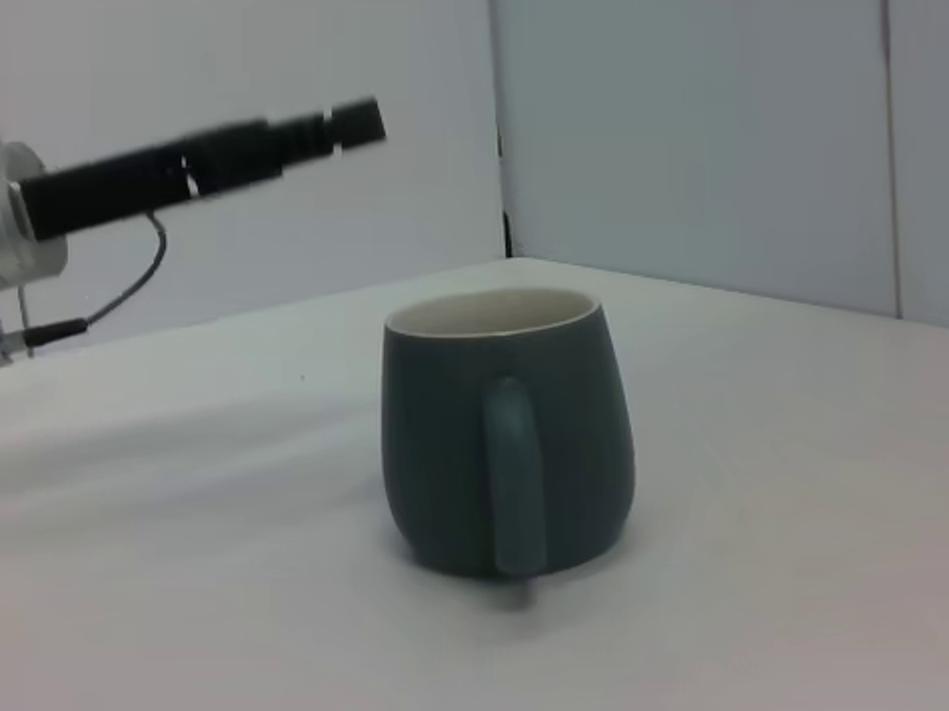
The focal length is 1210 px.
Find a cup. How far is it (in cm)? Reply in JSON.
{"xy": [508, 430], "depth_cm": 41.5}
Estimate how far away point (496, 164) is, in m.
1.074
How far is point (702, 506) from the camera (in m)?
0.480
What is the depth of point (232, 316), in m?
0.964
